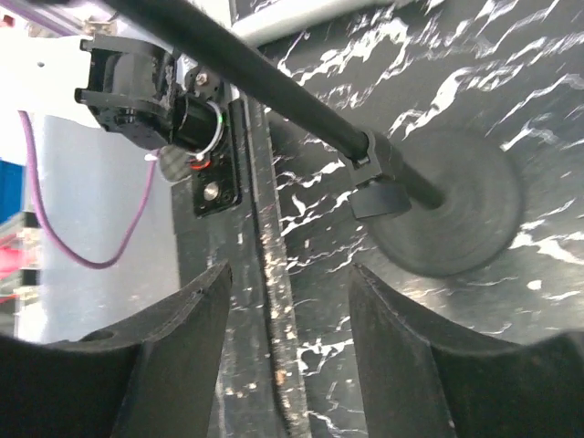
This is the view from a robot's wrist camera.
which direction does the rod at pixel 280,93 need to be dragged to reach the stand at pixel 467,193, right or left? Answer in JSON.
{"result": "right"}

compared to the stand at pixel 467,193, is the rod at pixel 280,93 closer to or farther from the camera? Answer in JSON.
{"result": "closer"}

For reaching the stand at pixel 467,193, does the rod at pixel 280,93 go up or down in the picture? Answer in JSON.
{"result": "down"}

